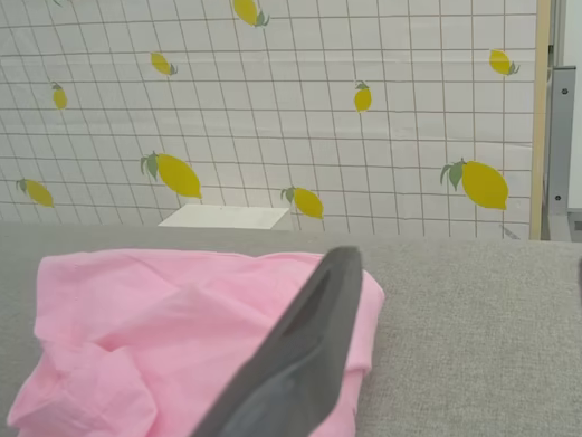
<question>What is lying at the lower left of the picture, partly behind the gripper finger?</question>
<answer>It is a loosely folded piece of pink cloth, possibly a garment.</answer>
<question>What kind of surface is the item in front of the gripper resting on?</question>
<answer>A grey fabric-like surface</answer>
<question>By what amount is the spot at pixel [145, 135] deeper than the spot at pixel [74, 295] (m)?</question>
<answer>0.802</answer>
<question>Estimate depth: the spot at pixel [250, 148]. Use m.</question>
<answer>1.061</answer>
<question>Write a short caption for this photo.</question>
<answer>A dark gripper finger reaches over a folded pink cloth in front of a lemon-patterned grid backdrop.</answer>
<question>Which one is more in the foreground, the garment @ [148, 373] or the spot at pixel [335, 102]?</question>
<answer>garment @ [148, 373]</answer>
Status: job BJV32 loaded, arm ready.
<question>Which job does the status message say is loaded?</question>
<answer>The loaded job is BJV32.</answer>
